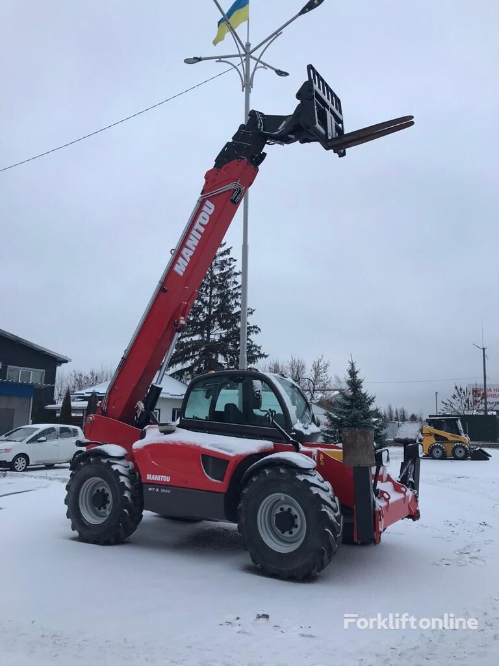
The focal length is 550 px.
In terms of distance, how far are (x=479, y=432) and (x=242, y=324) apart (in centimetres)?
3652

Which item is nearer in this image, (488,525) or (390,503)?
(390,503)

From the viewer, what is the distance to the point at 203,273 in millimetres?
8391

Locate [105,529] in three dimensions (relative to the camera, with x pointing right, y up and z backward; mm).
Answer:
(-1888, -2569, -7152)

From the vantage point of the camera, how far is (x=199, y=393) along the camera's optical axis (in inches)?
299

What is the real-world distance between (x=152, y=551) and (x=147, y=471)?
0.99 meters

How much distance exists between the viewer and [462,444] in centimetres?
2675

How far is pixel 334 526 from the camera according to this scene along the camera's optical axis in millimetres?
5641

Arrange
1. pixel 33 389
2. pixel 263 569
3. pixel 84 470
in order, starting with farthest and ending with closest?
pixel 33 389
pixel 84 470
pixel 263 569

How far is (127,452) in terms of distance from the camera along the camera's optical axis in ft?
25.1

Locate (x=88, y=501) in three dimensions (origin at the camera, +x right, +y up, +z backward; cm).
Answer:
(-224, -233, -755)

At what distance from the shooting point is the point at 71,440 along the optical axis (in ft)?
62.3

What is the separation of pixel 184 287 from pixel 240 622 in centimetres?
492

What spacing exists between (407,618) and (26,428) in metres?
16.4

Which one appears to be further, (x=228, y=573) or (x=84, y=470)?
(x=84, y=470)

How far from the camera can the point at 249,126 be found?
8336mm

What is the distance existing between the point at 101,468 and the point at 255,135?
210 inches

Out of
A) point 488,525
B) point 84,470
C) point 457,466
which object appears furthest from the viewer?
point 457,466

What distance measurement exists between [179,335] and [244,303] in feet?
15.6

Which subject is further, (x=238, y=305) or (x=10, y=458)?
(x=238, y=305)

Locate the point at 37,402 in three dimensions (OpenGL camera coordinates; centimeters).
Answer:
(-1264, -416, -3250)

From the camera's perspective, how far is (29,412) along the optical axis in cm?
2906

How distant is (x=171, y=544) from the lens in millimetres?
7457
